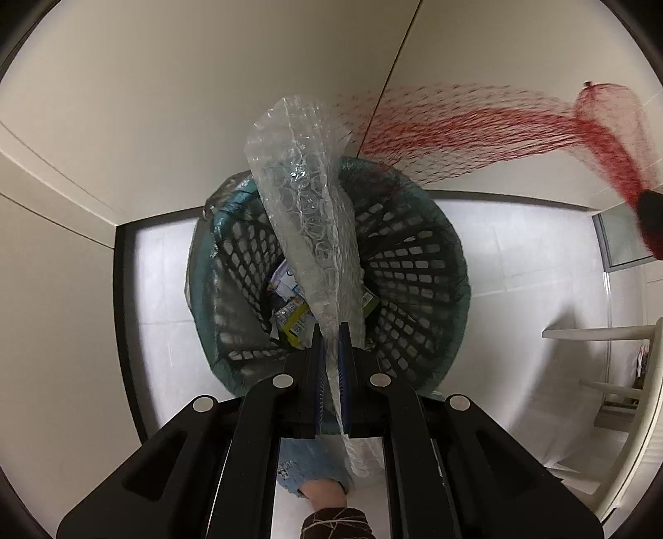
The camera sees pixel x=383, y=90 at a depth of 189 millimeters.
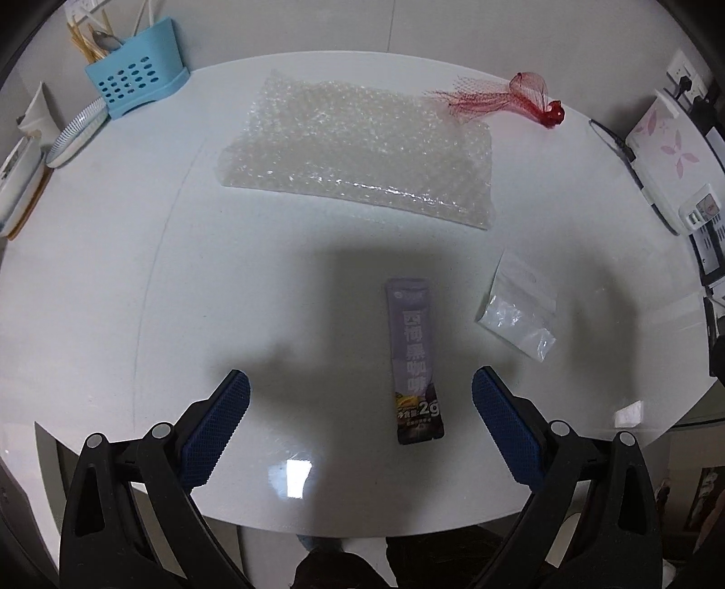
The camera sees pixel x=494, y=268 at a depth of 190 millimeters.
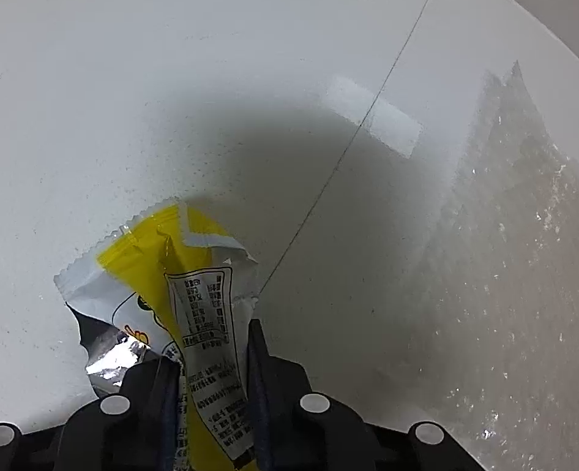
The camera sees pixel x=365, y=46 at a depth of 179 millimeters.
